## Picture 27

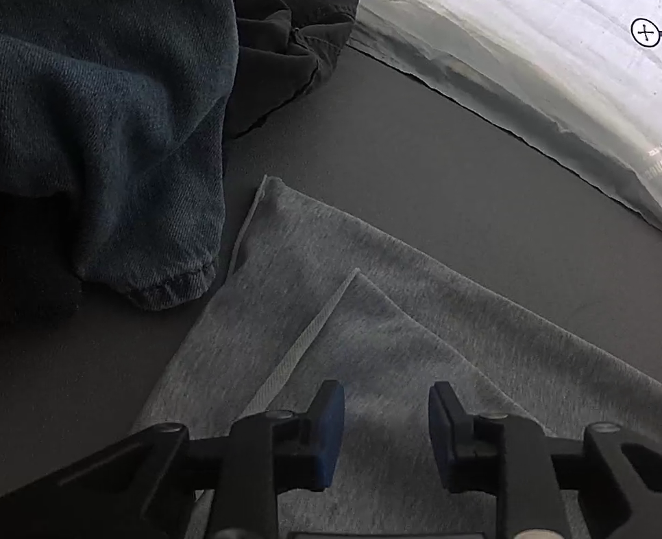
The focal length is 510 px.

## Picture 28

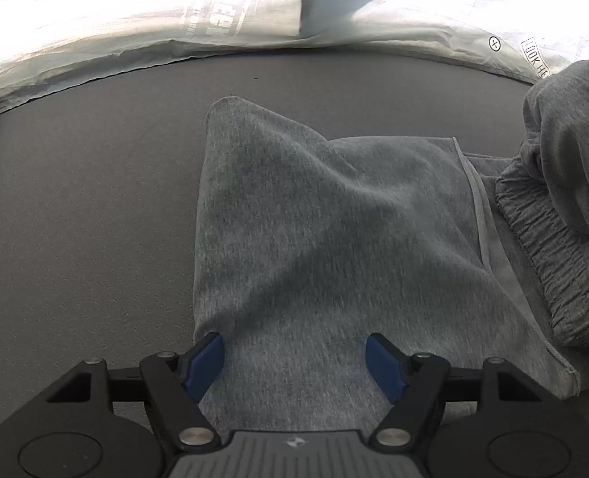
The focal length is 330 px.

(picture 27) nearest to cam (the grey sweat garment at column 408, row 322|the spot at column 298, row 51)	The grey sweat garment at column 408, row 322
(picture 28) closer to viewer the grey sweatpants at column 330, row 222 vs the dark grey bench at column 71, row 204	The grey sweatpants
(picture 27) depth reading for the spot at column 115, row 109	17.3 centimetres
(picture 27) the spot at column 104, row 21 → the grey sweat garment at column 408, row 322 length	20.2 centimetres
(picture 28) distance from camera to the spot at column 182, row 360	10.2 centimetres
